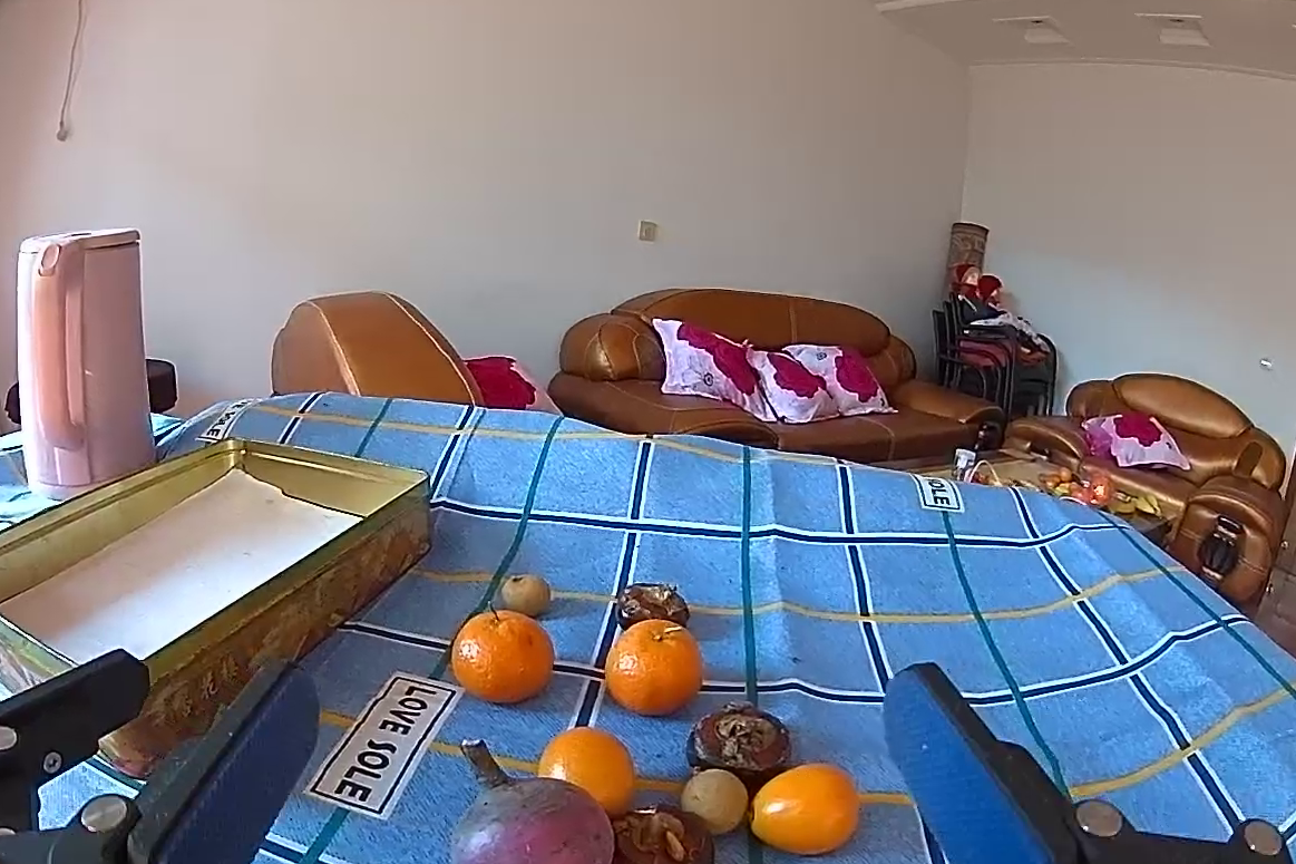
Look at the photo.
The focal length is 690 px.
how far the purple radish-like bulb at 534,847 from the big orange at 502,654 12.7 cm.
Need the farther of the big orange at 502,654 and the purple radish-like bulb at 534,847 from the camera. The big orange.
For a two-finger grasp, how wide is the big orange at 502,654? 4.9 cm.
